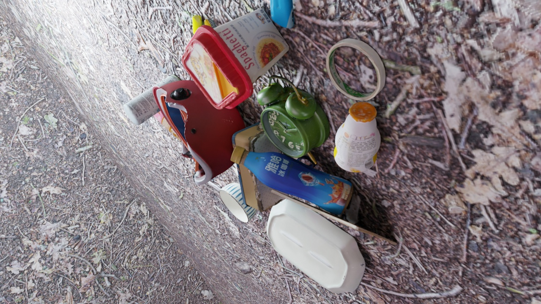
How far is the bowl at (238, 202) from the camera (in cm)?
106.1
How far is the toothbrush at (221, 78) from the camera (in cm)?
73.9
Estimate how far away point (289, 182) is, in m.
0.655
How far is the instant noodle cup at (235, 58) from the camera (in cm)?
58.2
